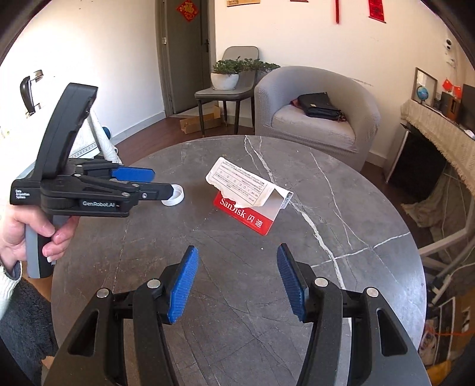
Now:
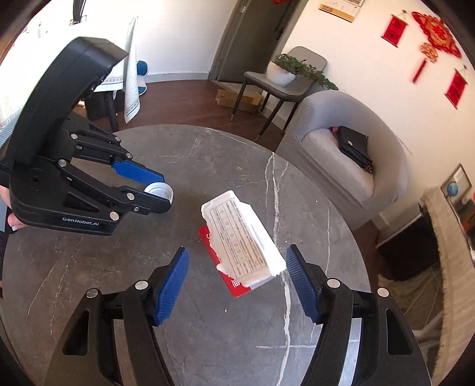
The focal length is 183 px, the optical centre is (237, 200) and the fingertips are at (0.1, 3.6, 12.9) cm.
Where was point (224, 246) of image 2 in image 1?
[233, 191]
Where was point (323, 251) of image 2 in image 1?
[321, 181]
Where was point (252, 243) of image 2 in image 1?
[251, 177]
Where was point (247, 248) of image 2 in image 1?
[249, 182]
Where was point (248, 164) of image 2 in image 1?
[229, 150]
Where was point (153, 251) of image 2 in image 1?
[184, 231]
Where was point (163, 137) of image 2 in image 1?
[155, 161]
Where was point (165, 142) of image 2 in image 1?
[159, 164]
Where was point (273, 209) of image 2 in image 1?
[264, 169]
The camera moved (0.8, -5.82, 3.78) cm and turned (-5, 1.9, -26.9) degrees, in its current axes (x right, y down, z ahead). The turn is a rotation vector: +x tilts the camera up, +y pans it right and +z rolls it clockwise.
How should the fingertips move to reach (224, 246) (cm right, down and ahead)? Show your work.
Same point in image 1: (233, 191)
Lens distortion: small
Corrected for the turn = (233, 191) rotated by (5, -1.9, 26.9) degrees = (235, 173)
Parallax in y = 173 - 246 = -73 px
Pixels from centre = 173 - 200 = -27 px
Depth = (focal length * move down - pixels from centre * move ahead) / parallax = (183 * (-5.82) - (-27) * 3.78) / (-73) = (-1065.06 - (-102.06)) / (-73) = -963 / (-73) = 13.2 cm
Right of the camera = (x - centre x) * depth / focal length = (224 - 237) * 13.2 / 183 = -0.9 cm
Down from the camera = (y - centre y) * depth / focal length = (246 - 200) * 13.2 / 183 = 3.3 cm
From the fingertips = (right, down, depth) - fingertips = (-0.9, 3.3, 13.2) - (0.1, 3.6, 12.9) = (-1.0, -0.3, 0.3) cm
Between the fingers? yes
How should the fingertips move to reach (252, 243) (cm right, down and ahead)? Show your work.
Same point in image 1: (251, 177)
Lens distortion: small
Corrected for the turn = (251, 177) rotated by (5, -1.9, 26.9) degrees = (258, 169)
Parallax in y = 169 - 243 = -74 px
Pixels from centre = 169 - 200 = -31 px
Depth = (focal length * move down - pixels from centre * move ahead) / parallax = (183 * (-5.82) - (-31) * 3.78) / (-74) = (-1065.06 - (-117.18)) / (-74) = -947.88 / (-74) = 12.8 cm
Right of the camera ≈ 1.1 cm
Down from the camera ≈ 3.2 cm
From the fingertips = (right, down, depth) - fingertips = (1.1, 3.2, 12.8) - (0.1, 3.6, 12.9) = (1.0, -0.4, -0.1) cm
Between the fingers? yes
